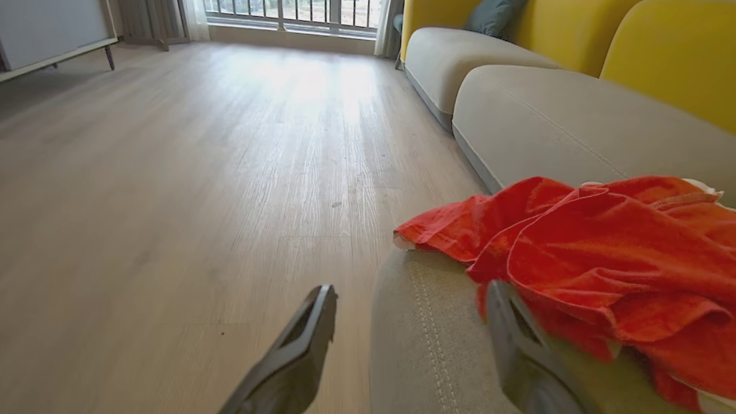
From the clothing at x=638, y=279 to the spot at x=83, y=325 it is 875 mm.
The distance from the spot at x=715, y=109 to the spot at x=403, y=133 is 1114 mm.
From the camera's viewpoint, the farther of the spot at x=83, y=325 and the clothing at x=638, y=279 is the spot at x=83, y=325.
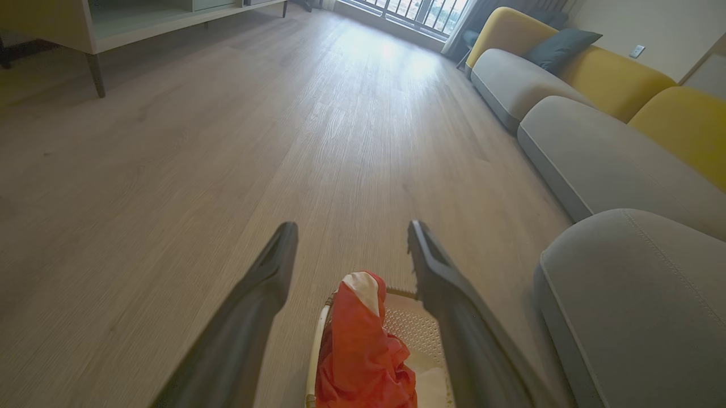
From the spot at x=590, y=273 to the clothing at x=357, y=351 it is 531 mm.
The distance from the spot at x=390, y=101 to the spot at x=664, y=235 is 1322 mm.
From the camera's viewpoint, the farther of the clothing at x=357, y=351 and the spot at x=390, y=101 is the spot at x=390, y=101.
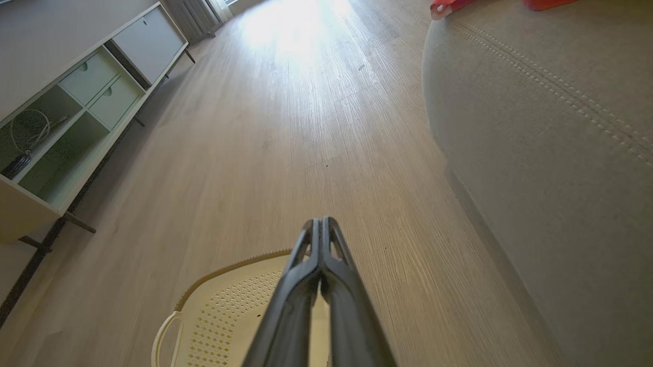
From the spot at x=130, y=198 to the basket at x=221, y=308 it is 981 mm.
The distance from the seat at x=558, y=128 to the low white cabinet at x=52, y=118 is 1816 mm.
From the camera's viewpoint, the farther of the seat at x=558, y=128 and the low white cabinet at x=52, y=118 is the low white cabinet.
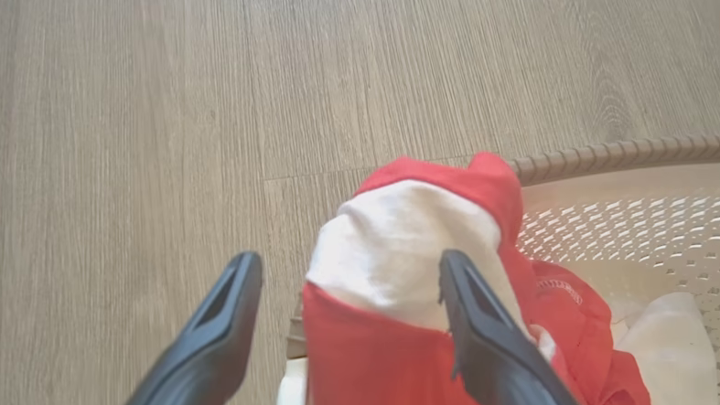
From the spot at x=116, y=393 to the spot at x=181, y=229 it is 116 mm.
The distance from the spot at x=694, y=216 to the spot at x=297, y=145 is 260 mm.
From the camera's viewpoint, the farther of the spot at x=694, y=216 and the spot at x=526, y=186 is the spot at x=694, y=216.
